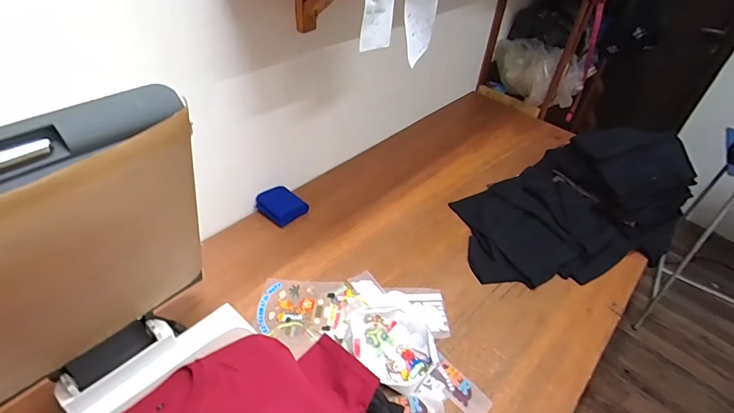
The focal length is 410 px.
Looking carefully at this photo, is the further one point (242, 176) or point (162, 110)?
point (242, 176)

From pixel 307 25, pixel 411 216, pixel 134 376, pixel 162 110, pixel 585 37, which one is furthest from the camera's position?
pixel 585 37

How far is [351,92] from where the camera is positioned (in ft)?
4.412

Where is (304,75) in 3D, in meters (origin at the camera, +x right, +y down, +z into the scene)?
(-0.171, -0.358, 1.126)

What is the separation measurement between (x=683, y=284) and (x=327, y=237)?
205.7 cm

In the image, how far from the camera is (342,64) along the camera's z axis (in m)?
1.216

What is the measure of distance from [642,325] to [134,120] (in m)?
2.301

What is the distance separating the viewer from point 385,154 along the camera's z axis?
5.061ft

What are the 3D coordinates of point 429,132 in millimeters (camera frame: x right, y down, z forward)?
(253, -296, 1656)

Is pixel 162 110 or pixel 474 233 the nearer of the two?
pixel 162 110

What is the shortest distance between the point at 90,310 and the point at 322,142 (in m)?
0.823

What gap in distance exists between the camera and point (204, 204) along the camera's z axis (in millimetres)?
1084

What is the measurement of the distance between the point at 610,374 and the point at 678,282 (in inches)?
29.35

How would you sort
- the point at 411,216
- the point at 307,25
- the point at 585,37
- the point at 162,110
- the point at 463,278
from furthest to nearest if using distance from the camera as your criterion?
1. the point at 585,37
2. the point at 411,216
3. the point at 463,278
4. the point at 307,25
5. the point at 162,110

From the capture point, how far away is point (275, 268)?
3.430 ft

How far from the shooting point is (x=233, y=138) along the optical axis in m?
1.075

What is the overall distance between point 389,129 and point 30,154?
1269 mm

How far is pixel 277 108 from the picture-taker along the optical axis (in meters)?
1.122

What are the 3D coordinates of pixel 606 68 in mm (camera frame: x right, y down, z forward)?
(1285, -738, 2215)

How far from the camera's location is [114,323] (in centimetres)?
66.9

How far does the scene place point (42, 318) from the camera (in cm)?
58.1

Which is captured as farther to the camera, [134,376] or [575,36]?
[575,36]

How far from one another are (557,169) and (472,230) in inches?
13.72
